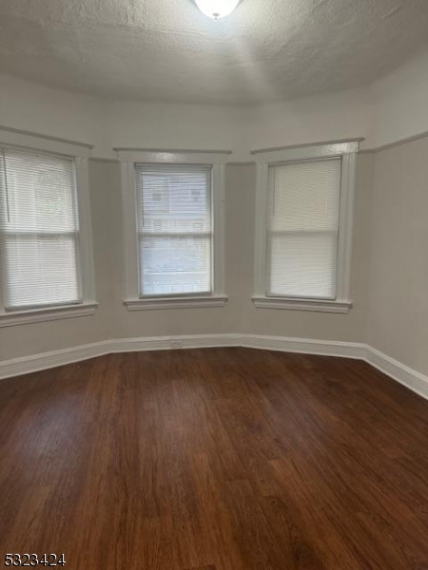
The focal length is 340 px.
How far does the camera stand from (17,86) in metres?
3.11

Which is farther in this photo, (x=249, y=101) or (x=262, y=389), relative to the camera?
(x=249, y=101)

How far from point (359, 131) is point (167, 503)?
3.58 m

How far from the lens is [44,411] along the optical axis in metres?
2.65

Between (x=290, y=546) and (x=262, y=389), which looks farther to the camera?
(x=262, y=389)

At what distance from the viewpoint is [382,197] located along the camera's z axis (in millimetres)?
3359

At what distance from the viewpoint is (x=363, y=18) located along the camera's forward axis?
227 cm

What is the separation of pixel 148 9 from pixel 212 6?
0.44 metres

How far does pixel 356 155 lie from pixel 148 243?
239 centimetres

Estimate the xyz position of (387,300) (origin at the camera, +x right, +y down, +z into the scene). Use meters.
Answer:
(1.72, 0.16, 3.36)

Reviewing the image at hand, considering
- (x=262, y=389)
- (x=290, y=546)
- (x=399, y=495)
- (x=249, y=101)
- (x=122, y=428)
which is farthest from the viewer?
(x=249, y=101)

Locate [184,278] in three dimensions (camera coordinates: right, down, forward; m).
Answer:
(-0.34, -0.07, 4.00)

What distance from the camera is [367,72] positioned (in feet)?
10.0

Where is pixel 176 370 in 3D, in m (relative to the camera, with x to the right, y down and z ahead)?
(-0.38, 0.87, 3.43)

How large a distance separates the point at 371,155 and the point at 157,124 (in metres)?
2.26

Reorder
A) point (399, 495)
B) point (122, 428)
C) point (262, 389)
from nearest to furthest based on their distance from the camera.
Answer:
point (399, 495) → point (122, 428) → point (262, 389)

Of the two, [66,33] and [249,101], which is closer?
[66,33]

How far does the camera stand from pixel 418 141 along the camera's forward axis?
2898 millimetres

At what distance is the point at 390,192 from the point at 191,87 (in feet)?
7.13

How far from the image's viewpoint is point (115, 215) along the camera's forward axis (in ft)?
12.4

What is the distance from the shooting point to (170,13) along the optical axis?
2209 mm

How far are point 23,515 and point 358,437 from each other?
2.01 meters

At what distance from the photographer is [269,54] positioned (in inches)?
107
